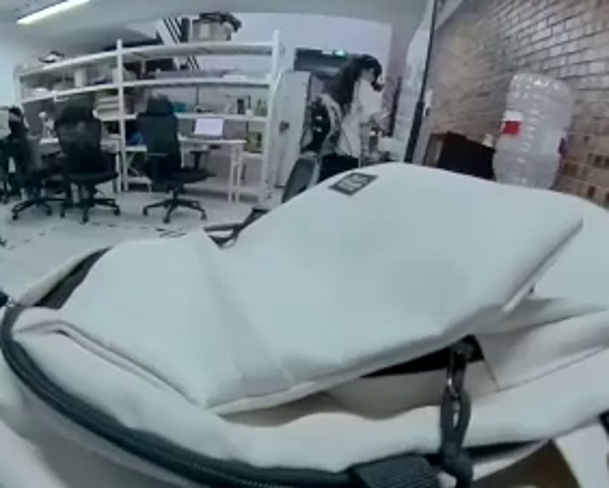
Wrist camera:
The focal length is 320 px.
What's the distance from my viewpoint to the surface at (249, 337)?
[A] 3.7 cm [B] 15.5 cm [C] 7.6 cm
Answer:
[B]
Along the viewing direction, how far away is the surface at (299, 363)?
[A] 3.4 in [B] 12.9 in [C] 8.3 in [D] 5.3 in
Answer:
[D]
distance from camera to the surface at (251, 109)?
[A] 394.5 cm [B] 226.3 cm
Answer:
[A]
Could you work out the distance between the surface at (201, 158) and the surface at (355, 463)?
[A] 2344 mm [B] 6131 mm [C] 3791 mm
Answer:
[C]
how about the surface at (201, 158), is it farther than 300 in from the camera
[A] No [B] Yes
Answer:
[A]
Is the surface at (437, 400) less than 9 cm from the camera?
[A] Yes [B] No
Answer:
[B]
